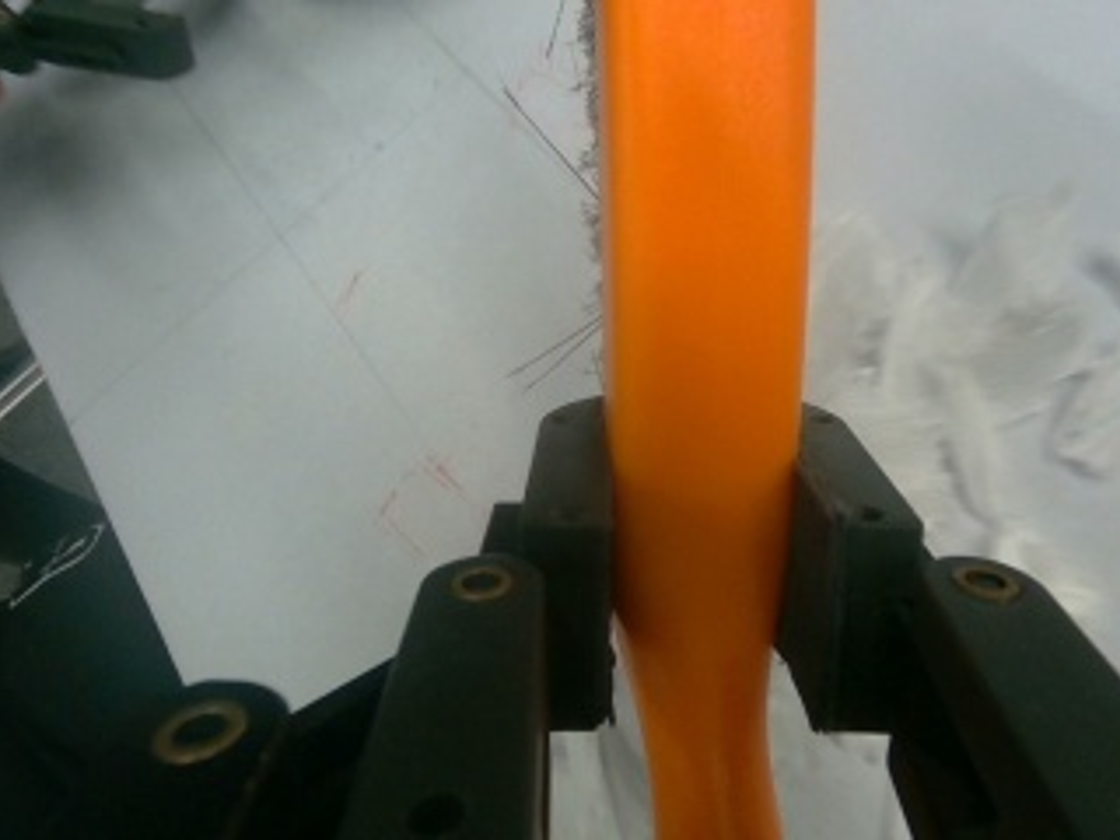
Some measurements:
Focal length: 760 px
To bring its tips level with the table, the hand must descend ten centimetres.
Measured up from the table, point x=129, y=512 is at zero centimetres.
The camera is twenty-one centimetres above the table.
